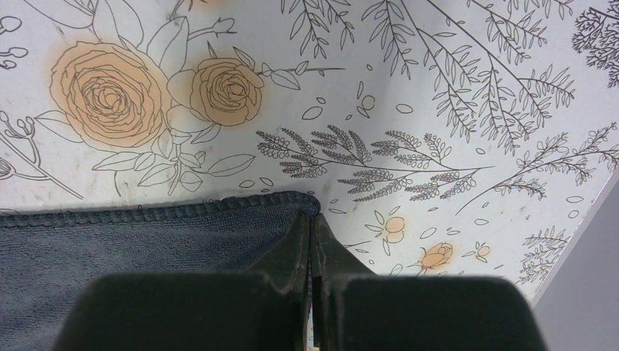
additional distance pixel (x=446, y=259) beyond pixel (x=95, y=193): 5.3 centimetres.
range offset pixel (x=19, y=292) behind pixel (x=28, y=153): 2.8 centimetres.
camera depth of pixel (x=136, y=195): 13.5 centimetres.
